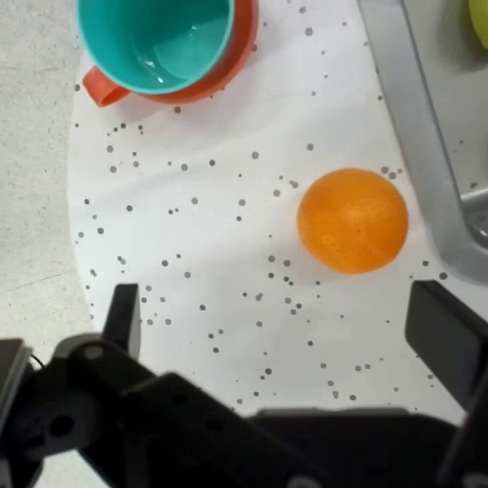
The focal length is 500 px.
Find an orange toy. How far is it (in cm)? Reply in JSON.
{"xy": [352, 220], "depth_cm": 18.3}
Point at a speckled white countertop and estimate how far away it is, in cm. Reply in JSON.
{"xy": [199, 238], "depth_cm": 24.1}
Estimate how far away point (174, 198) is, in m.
0.239
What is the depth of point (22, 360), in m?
0.105
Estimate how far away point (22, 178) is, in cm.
86.4
